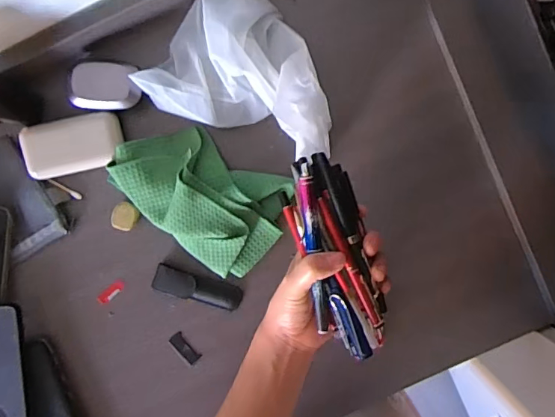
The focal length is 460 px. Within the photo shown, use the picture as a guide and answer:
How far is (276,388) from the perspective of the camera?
42.3 centimetres

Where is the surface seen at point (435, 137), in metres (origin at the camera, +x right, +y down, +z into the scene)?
(0.175, -0.079, 0.509)

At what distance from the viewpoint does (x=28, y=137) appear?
0.479 m

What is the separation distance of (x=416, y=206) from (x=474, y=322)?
5.98 inches

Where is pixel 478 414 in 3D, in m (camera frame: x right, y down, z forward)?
(0.600, 0.615, 1.371)

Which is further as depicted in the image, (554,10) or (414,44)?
(414,44)

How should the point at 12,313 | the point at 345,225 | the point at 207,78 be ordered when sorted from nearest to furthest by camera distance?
the point at 345,225 < the point at 207,78 < the point at 12,313

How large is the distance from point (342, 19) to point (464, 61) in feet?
0.445

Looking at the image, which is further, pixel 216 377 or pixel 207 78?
pixel 216 377

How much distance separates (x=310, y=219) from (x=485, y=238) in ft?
0.814

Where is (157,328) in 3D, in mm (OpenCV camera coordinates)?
(-137, 137, 522)

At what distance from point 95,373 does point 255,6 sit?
0.437 m

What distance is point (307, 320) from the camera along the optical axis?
1.360 feet

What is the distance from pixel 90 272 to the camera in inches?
20.13

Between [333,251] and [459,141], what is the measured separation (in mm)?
220

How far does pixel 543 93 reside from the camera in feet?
1.401

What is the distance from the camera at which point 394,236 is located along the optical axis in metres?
0.537

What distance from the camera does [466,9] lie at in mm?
468

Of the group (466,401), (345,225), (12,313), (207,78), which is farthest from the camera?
(466,401)

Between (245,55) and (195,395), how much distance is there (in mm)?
379

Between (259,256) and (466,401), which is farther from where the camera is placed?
(466,401)

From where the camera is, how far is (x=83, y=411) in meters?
0.526

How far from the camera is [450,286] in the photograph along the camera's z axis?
537mm
